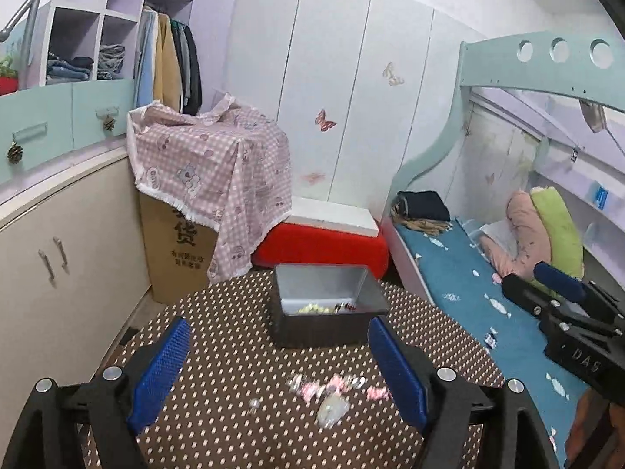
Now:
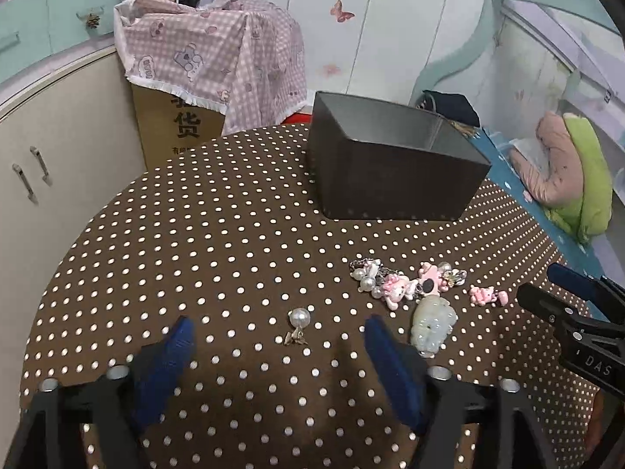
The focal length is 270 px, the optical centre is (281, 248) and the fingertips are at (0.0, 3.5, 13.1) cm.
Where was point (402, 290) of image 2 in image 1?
[313, 392]
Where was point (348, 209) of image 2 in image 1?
[290, 344]
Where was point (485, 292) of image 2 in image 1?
[378, 391]
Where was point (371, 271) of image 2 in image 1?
[296, 381]
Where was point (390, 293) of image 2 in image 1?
[304, 394]
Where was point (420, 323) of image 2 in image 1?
[323, 409]
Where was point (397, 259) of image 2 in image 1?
[317, 373]
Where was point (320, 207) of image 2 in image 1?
[274, 341]
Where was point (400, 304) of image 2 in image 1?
[311, 400]
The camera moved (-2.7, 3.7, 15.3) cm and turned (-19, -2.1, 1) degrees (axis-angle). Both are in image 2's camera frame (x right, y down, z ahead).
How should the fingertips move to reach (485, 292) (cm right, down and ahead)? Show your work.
In image 1: (378, 391)
Lens distortion: too large to triangulate
Depth by eye ~ 16.2 cm
Right of the camera ~ 15.7 cm
Down from the camera ~ 3.3 cm
From the fingertips = (right, down, depth) - fingertips = (15.7, 3.3, 16.2) - (0.0, 3.5, 13.1) = (15.7, -0.2, 3.1) cm
Would closing now pinch that exact spot? no
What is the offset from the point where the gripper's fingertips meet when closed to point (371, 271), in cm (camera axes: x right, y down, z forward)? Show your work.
In image 1: (296, 381)
Lens distortion: small
With the camera's turn undone = (296, 381) rotated by (19, 2.1, -1) degrees = (305, 282)
Disparity in x = 305 - 371 = -66 px
Pixels from centre = 305 - 281 = 24 px
Depth = (focal length * move right - pixels from centre * move ahead) / disparity = (270 * (-2.7) - 24 * 15.3) / (-66) = (-729 - 367.2) / (-66) = -1096.2 / (-66) = 16.6 cm
Right of the camera ~ 5.8 cm
Down from the camera ~ 1.5 cm
From the fingertips = (right, down, depth) - fingertips = (5.8, 1.5, 16.6) - (0.0, 3.5, 13.1) = (5.8, -2.0, 3.5) cm
Would closing now pinch that exact spot? no
